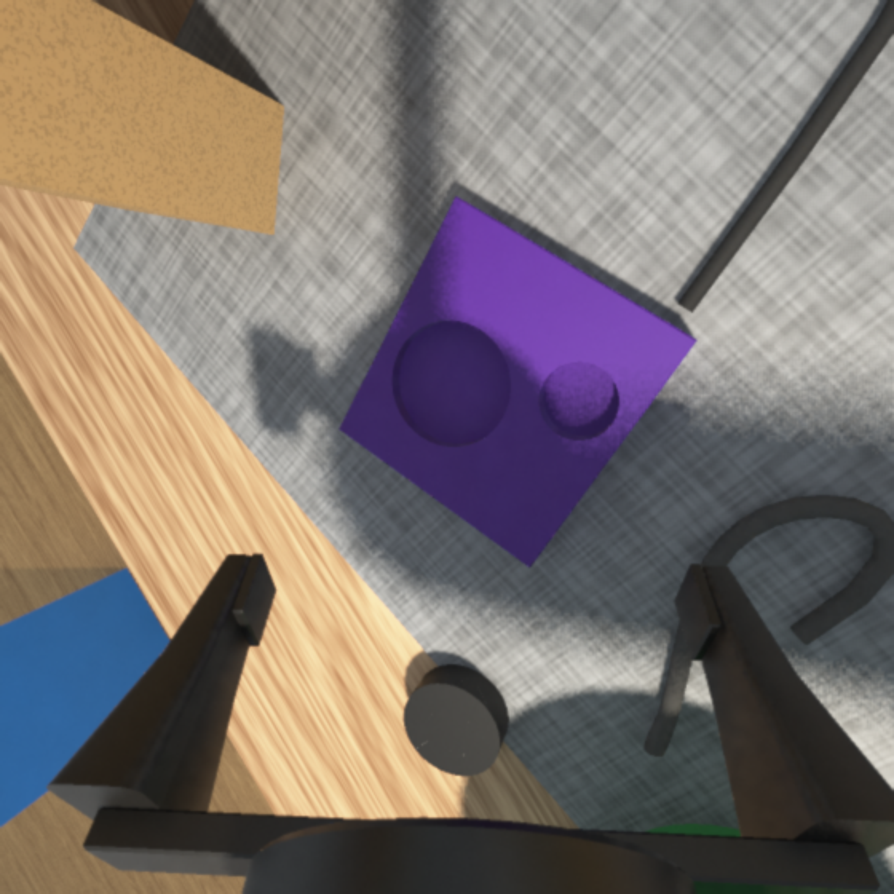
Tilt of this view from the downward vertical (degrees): 24 deg
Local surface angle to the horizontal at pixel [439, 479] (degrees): 0 deg
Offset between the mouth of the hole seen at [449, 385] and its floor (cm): 0.6 cm
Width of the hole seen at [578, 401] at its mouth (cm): 2.4 cm
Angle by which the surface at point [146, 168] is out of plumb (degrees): 0 deg
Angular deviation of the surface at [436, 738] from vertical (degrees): 90 deg
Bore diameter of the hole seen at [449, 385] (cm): 4.1 cm
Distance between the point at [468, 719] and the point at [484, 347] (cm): 13.5 cm
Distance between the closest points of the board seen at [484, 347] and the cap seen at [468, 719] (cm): 5.7 cm
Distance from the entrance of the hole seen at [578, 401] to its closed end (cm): 0.7 cm
